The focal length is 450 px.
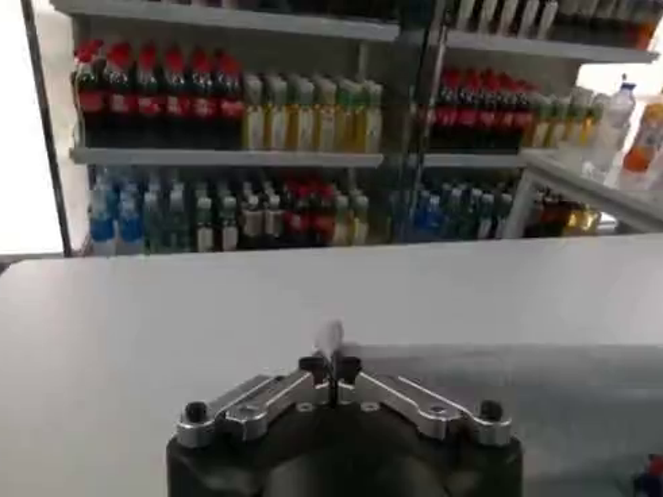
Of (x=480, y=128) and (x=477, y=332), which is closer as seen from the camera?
(x=477, y=332)

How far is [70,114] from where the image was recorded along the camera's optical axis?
1116 mm

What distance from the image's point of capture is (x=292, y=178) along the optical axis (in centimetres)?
145.4

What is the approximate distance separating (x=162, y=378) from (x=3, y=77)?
1.684 meters

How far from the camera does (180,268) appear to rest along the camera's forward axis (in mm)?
527

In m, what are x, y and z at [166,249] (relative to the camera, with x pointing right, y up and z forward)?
(-0.490, -0.002, 1.293)

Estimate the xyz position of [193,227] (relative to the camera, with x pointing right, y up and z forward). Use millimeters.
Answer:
(-414, 63, 1311)

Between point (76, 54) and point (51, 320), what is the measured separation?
3.349 feet

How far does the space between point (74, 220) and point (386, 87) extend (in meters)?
1.003

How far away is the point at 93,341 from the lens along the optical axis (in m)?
0.393

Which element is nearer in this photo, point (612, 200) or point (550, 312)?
point (550, 312)

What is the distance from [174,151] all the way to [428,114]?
705 mm

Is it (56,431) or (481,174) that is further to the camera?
(481,174)

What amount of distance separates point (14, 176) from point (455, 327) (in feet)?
5.961

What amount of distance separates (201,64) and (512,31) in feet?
3.170

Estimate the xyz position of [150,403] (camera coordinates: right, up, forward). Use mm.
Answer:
(-142, -121, 339)

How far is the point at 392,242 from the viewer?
146.1 cm

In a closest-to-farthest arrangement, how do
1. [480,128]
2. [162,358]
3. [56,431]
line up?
[56,431], [162,358], [480,128]

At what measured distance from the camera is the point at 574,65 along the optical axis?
189.1 centimetres

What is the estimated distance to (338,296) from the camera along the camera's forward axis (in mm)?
510

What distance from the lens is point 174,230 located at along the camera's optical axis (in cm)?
128.1

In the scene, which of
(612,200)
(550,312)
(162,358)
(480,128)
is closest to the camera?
(162,358)

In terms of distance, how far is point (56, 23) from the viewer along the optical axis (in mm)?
1054
